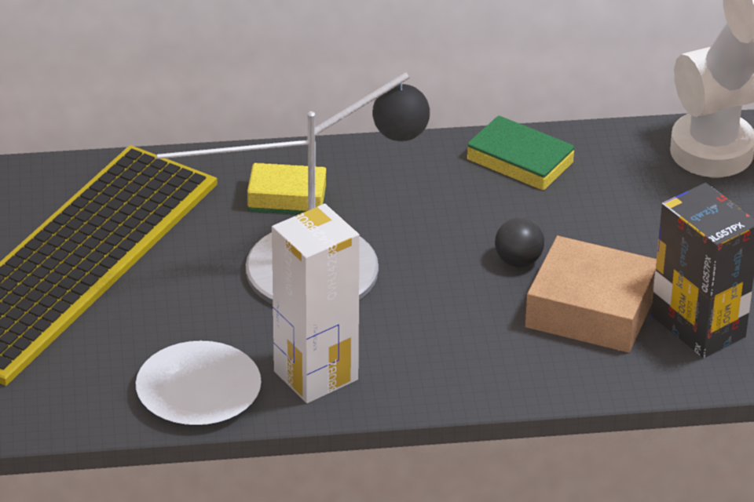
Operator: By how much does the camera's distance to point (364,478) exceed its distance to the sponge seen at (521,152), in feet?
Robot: Roughly 2.3 ft.
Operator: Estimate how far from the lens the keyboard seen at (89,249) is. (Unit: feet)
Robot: Roughly 10.6 ft.
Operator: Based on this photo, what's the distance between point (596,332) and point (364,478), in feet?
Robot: Roughly 3.3 ft.
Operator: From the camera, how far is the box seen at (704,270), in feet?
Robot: Roughly 10.0 ft.
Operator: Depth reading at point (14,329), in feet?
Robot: Roughly 10.2 ft.
